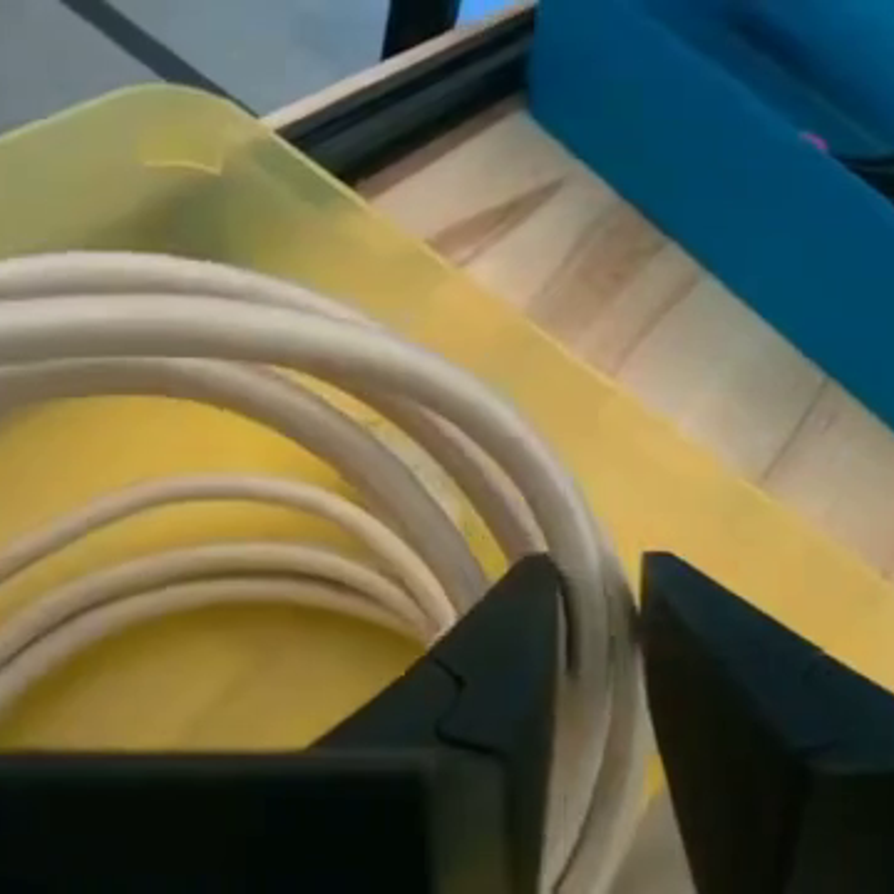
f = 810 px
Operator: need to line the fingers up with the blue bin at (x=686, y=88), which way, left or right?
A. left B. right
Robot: B
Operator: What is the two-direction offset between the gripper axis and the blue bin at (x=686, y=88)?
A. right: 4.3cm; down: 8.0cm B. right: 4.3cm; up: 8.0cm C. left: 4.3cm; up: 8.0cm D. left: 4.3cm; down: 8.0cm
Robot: B
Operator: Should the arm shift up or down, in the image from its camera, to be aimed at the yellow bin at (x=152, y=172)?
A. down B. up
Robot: B
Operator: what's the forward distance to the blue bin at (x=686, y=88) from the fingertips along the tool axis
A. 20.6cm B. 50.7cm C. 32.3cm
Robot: A
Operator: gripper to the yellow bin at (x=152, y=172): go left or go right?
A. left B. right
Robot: A
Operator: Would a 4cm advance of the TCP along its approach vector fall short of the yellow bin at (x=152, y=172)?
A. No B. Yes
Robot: B
